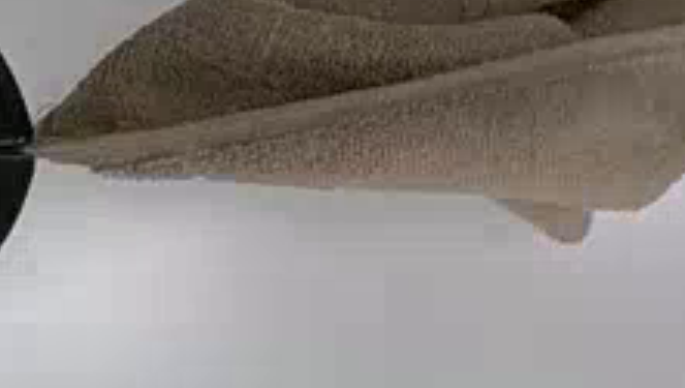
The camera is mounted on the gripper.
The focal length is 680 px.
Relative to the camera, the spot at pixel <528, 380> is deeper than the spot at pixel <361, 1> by 0.18 m.
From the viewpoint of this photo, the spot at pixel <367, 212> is 0.34 m away.
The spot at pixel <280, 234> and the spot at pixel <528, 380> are 0.20 m apart.
